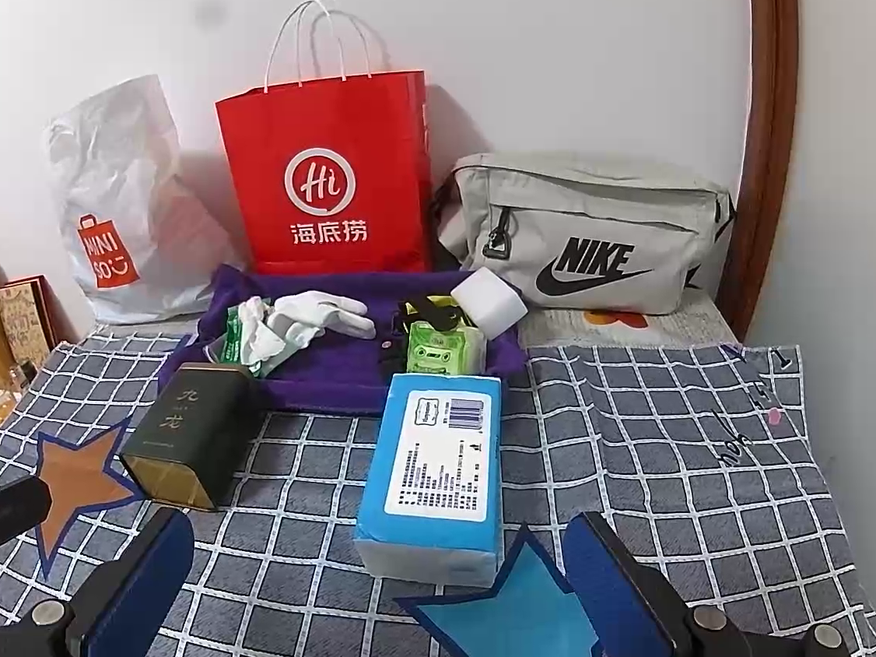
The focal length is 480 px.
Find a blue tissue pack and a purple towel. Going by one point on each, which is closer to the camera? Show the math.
Blue tissue pack: pixel (428, 520), depth: about 28.5 cm
Purple towel: pixel (341, 387), depth: about 41.8 cm
Depths: 28.5 < 41.8
Closer: blue tissue pack
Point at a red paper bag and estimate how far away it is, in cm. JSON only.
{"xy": [328, 158], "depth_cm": 49.8}
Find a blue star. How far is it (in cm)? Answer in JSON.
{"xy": [523, 640], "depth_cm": 26.3}
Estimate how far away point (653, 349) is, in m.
0.474
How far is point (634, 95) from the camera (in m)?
0.488
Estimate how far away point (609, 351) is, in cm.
47.7
